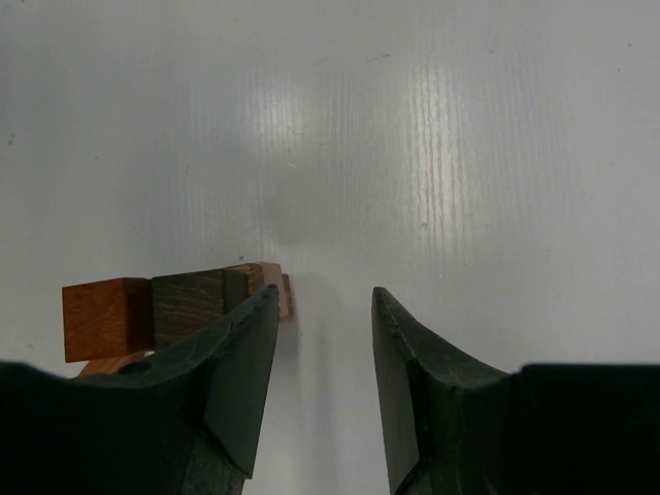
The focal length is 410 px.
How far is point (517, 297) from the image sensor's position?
0.234 m

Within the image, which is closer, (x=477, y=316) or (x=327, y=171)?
(x=477, y=316)

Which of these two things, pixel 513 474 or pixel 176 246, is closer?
pixel 513 474

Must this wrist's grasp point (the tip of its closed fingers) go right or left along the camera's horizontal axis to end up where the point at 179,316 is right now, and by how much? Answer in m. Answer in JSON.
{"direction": "left", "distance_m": 0.052}

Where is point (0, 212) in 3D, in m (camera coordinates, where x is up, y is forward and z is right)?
(0.026, 0.316, -0.267)

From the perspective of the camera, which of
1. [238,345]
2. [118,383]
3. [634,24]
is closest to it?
[118,383]

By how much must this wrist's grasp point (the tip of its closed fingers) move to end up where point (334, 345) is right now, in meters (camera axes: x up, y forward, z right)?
(-0.044, 0.104, 0.003)

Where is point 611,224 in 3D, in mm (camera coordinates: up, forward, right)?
(12, 228, 155)

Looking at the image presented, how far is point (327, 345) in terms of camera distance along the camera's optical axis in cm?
25.4

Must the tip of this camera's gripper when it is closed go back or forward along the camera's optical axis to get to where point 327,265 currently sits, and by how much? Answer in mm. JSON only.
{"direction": "forward", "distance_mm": 110}

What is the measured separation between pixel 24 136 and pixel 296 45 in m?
0.231

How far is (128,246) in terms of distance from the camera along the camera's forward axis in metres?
0.290

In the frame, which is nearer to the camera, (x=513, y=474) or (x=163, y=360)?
(x=513, y=474)

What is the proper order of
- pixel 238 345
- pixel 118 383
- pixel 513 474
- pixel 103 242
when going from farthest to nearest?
pixel 103 242 → pixel 238 345 → pixel 118 383 → pixel 513 474

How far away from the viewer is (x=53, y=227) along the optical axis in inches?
12.02

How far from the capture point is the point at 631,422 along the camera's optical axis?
0.030 m

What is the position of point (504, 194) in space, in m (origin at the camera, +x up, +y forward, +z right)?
(0.031, 0.241, 0.099)

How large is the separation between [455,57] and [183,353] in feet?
0.805

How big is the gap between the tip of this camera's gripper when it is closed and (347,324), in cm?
10.9

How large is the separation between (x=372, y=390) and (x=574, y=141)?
0.190 m

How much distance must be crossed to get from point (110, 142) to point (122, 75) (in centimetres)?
5.3

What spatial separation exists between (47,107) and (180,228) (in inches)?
6.20

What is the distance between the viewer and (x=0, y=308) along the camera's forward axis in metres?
0.308

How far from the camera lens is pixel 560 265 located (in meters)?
0.231

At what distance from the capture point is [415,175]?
25.3 cm

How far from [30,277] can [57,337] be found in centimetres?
5.2

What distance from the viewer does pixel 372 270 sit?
0.829 ft
